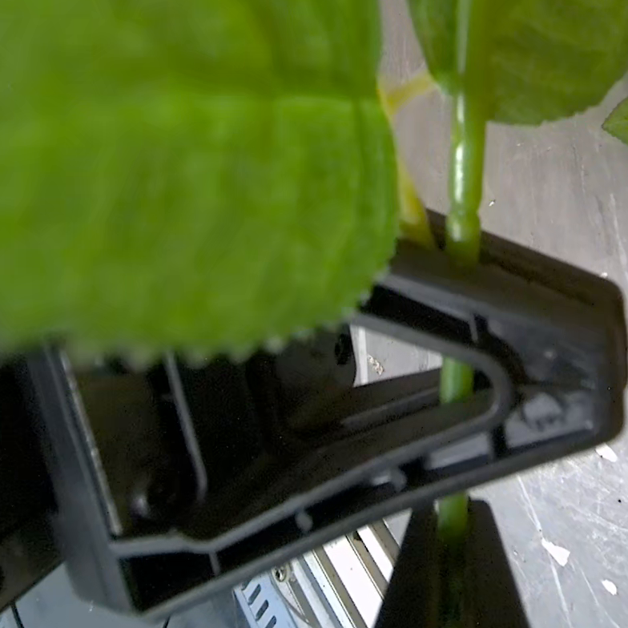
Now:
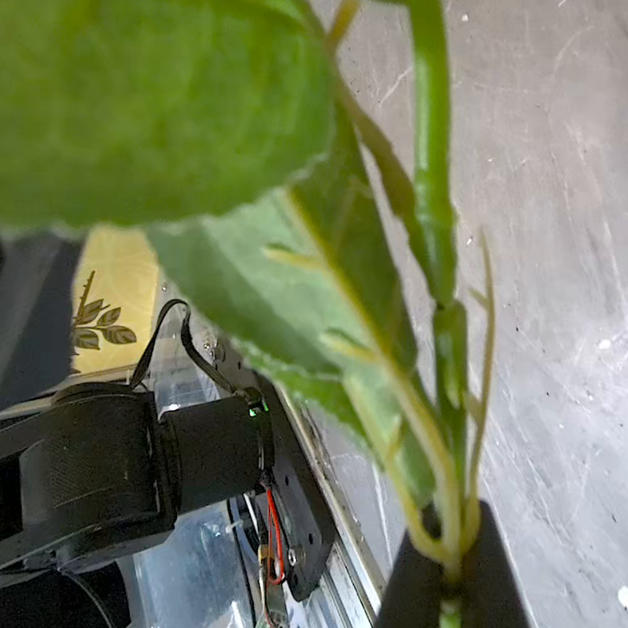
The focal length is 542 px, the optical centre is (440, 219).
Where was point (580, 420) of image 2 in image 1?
hidden
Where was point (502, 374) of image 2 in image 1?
hidden
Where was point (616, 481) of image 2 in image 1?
hidden
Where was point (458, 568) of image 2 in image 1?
on the gripper
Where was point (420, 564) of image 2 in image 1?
on the gripper
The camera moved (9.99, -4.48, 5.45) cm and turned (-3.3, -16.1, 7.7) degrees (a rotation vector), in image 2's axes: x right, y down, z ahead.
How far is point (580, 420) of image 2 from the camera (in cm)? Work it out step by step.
In image 1: hidden, so can't triangulate
Depth ≈ 19.4 cm
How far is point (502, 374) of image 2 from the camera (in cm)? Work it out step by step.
In image 1: hidden, so can't triangulate
Depth ≈ 22.2 cm
